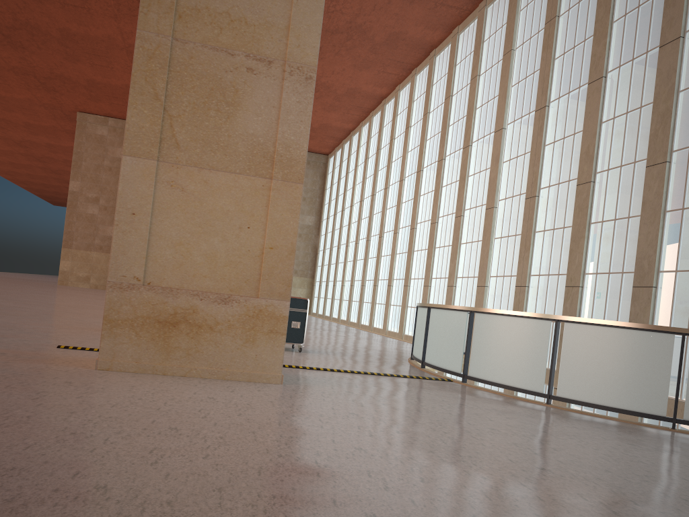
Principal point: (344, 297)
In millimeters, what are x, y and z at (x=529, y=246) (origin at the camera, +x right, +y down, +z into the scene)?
(7138, -1964, 23010)

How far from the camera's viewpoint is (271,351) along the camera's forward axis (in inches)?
408

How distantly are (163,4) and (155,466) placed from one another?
8.02 metres

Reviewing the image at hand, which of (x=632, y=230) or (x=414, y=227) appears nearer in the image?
(x=632, y=230)

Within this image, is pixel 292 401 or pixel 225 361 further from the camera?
pixel 225 361

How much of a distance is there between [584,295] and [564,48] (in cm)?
971

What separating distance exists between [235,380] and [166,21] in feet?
19.9

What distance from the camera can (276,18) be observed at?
10296 millimetres

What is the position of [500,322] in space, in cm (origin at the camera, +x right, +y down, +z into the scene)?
(335, 54, 1279)

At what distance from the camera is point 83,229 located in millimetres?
59646

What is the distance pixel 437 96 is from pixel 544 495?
3266cm

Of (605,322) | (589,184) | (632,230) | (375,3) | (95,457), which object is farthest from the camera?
(375,3)

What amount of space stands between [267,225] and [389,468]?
5.68 m

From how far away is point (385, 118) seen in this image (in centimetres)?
4537

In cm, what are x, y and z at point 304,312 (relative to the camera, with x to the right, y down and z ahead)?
(-112, 42, 1672)

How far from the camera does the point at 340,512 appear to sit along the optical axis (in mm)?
4409

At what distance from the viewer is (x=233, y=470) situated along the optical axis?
5145mm

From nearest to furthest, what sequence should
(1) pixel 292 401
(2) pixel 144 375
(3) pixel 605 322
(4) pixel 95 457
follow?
(4) pixel 95 457 → (1) pixel 292 401 → (2) pixel 144 375 → (3) pixel 605 322

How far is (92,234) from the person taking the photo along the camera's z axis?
59865mm

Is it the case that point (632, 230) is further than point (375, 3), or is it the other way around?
point (375, 3)

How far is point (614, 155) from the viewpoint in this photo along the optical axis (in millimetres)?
18950

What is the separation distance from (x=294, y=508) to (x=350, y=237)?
47.8 m

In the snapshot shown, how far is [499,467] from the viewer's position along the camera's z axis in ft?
20.7
